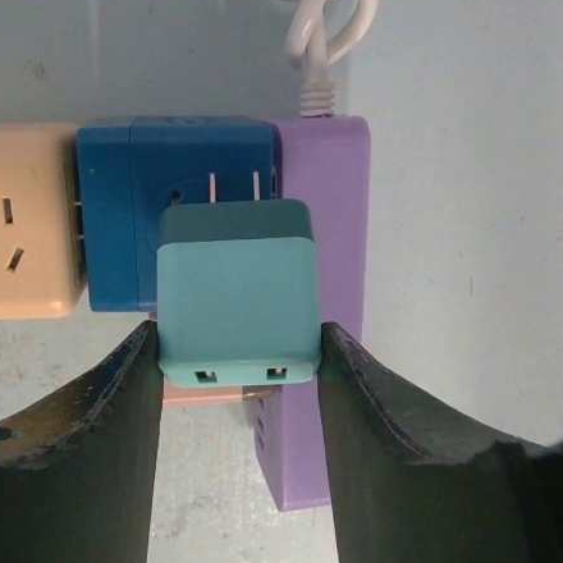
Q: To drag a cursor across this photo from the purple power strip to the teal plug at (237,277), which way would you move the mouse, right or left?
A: Left
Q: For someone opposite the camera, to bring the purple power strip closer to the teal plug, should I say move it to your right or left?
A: Right
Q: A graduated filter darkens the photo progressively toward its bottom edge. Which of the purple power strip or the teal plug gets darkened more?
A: The teal plug
